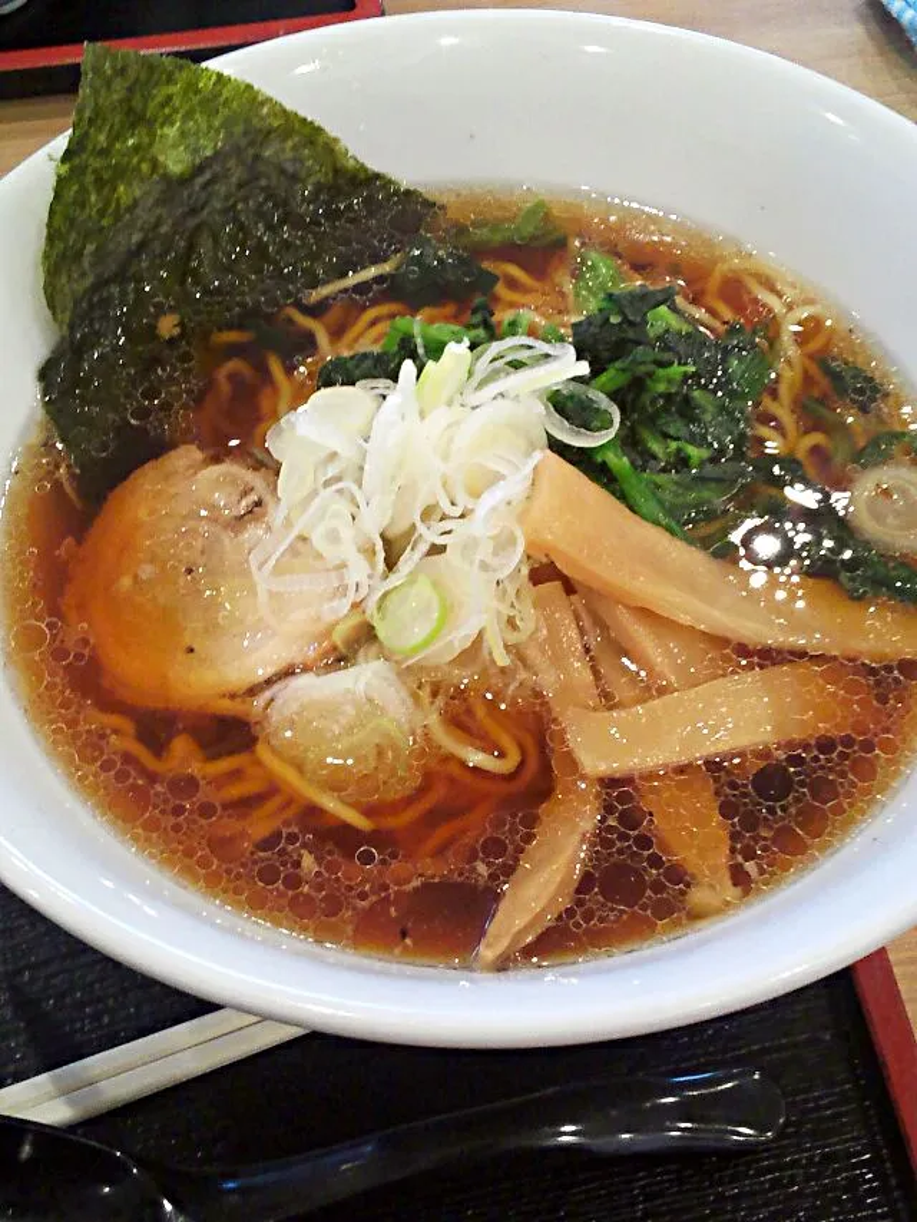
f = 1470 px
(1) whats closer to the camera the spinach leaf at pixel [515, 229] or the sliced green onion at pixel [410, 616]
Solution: the sliced green onion
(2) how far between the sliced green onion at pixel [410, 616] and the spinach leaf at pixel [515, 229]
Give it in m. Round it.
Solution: ~0.13m
